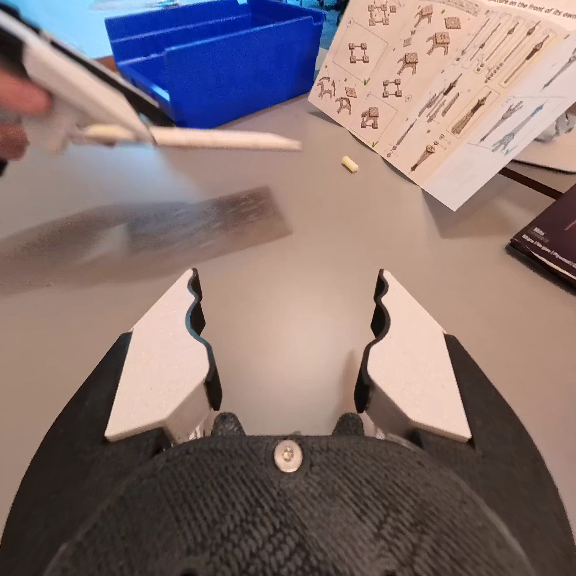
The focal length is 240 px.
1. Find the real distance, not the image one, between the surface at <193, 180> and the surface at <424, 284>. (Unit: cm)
Straight line: 30.6cm.
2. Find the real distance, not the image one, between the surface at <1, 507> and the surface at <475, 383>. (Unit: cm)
Straight line: 26.0cm.
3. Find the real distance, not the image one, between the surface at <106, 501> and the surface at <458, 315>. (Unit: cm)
Straight line: 24.9cm.
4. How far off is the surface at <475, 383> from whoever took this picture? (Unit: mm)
The depth is 69mm.
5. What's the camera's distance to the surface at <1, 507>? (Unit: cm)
Maybe 14.5cm.
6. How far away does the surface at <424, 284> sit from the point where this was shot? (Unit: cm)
I'd estimate 23.0cm.
